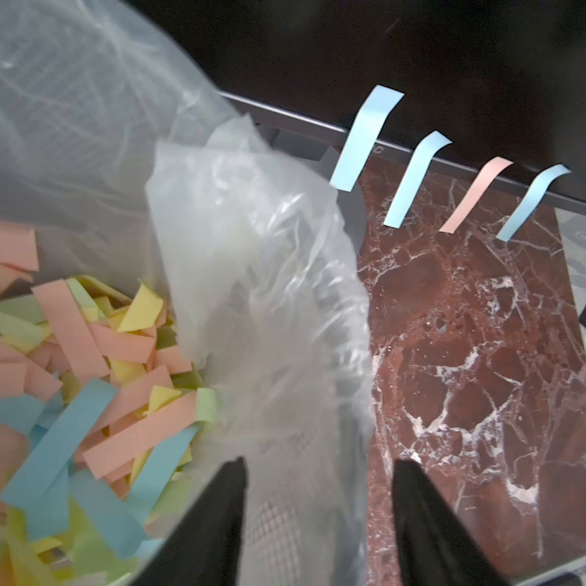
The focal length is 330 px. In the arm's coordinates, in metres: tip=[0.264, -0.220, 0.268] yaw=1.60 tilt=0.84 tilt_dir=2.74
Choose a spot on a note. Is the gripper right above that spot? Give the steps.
Note: pixel (435, 141)
Spot straight below the gripper: (205, 416)
Error right in the image ~ 0.122 m
Error up in the image ~ 0.189 m
Image right, in the arm's axes = (cos(yaw), sin(yaw)) = (cos(1.60), sin(1.60)) = (-0.029, 1.000)
Image up, in the arm's axes = (-sin(yaw), cos(yaw)) = (-1.000, -0.029)
Move = error right * image right + error up * image up = 0.122 * (-0.029, 1.000) + 0.189 * (-1.000, -0.029) = (-0.193, 0.117) m
Goal = tip + move = (0.264, -0.220) + (-0.193, 0.117) = (0.071, -0.103) m
Length of the move = sqrt((-0.193)**2 + 0.117**2) = 0.226 m
Lined up (within 0.02 m)? 0.226 >= 0.02, so no
